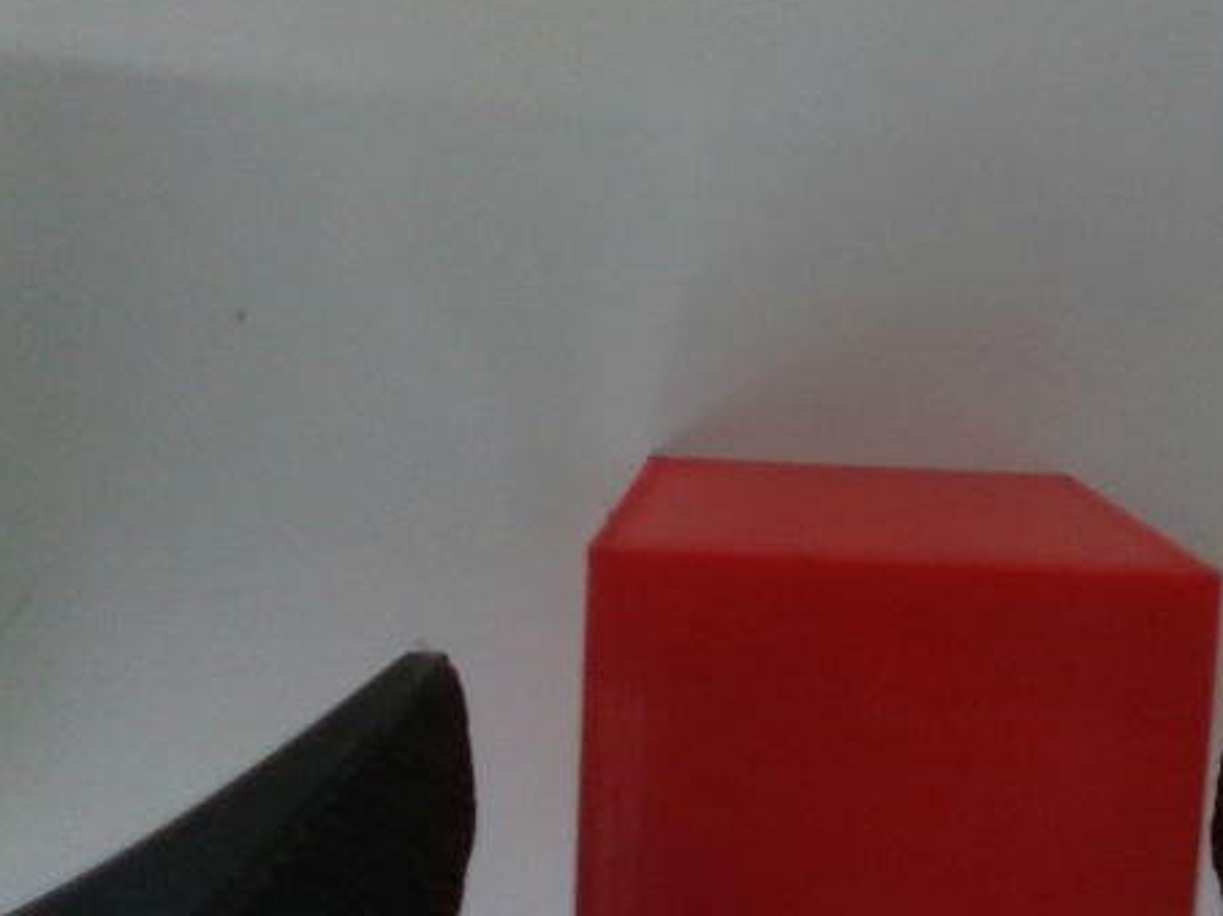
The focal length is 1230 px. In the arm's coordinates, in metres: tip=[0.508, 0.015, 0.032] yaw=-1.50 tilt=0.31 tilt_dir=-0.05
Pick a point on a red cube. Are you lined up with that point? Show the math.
Red cube: pixel (892, 686)
Where the gripper would land: (835, 764)
Error right in the picture ≈ 0.002 m
Error up in the picture ≈ 0.015 m
Picture right, in the arm's axes = (cos(yaw), sin(yaw)) = (cos(-1.50), sin(-1.50)) = (0.071, -0.997)
Picture up, in the arm's axes = (-sin(yaw), cos(yaw)) = (0.997, 0.071)
Move = error right * picture right + error up * picture up = 0.002 * (0.071, -0.997) + 0.015 * (0.997, 0.071) = (0.015, -0.001) m
Target = tip + move = (0.508, 0.015) + (0.015, -0.001) = (0.523, 0.014) m
Distance to move = sqrt(0.015^2 + (-0.001)^2) = 0.015 m
Lined up (within 0.02 m)? 0.015 < 0.02, so yes
